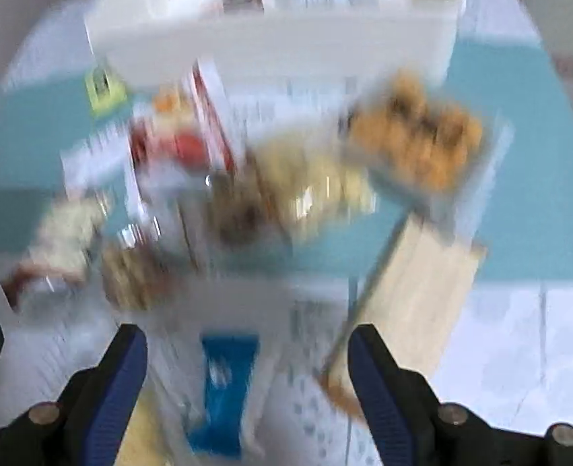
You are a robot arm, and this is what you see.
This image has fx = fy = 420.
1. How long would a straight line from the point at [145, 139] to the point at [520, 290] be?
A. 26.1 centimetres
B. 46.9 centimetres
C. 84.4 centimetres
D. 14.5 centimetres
A
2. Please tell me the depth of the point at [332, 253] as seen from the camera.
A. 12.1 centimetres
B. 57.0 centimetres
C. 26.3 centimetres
C
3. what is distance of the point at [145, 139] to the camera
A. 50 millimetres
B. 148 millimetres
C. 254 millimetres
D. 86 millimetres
C
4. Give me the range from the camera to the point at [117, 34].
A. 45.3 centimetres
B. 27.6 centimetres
B
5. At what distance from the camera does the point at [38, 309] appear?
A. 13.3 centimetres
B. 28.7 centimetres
B
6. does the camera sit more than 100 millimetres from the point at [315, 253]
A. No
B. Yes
B
